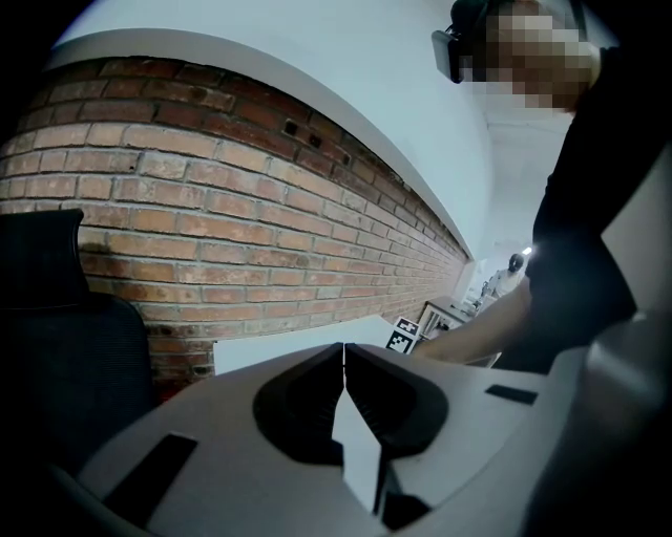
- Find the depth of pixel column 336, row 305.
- about 66.6 cm
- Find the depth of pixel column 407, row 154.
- about 40.6 cm
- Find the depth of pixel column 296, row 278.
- about 50.0 cm
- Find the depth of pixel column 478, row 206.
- about 130.7 cm
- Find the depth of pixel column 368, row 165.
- about 50.5 cm
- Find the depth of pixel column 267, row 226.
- about 39.0 cm
